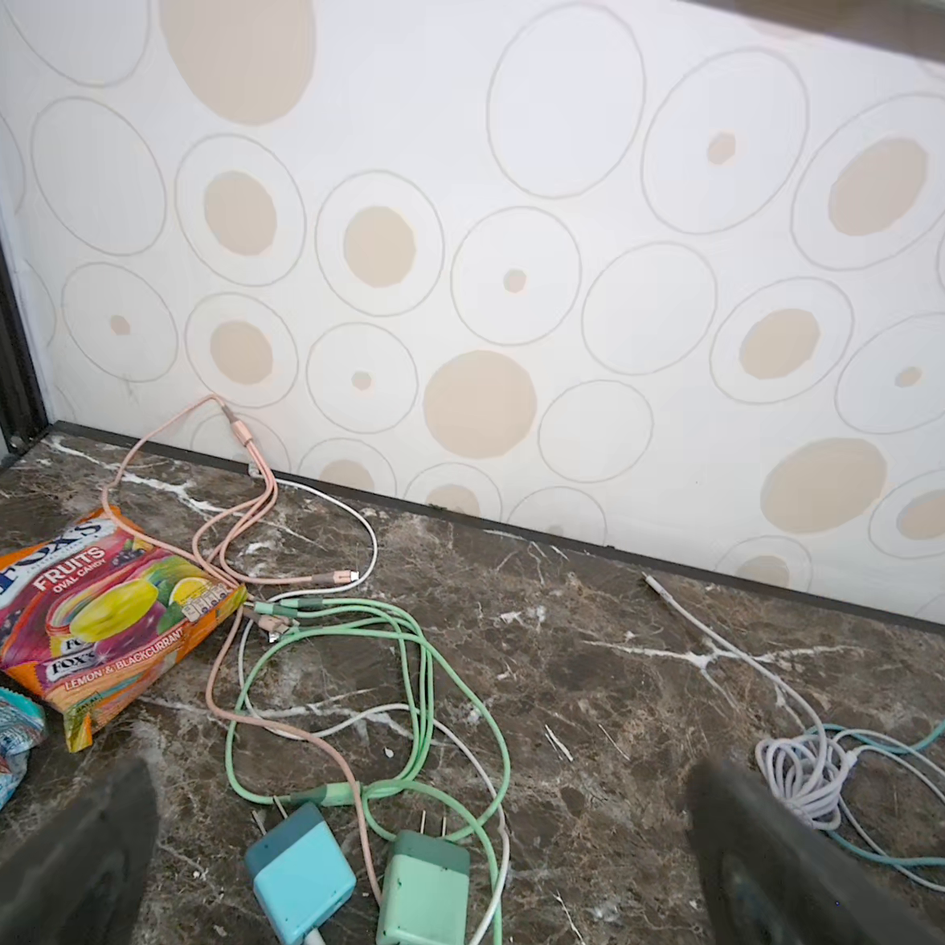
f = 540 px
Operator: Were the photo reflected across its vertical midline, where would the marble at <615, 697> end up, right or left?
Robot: left
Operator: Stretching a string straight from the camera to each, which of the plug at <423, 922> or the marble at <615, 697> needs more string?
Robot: the marble
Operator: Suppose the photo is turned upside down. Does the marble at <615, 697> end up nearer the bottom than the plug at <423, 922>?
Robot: yes
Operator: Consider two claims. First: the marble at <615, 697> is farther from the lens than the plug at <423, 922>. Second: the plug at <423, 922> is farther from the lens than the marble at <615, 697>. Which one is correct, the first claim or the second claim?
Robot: the first claim
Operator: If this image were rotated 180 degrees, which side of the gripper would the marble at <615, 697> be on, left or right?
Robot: left
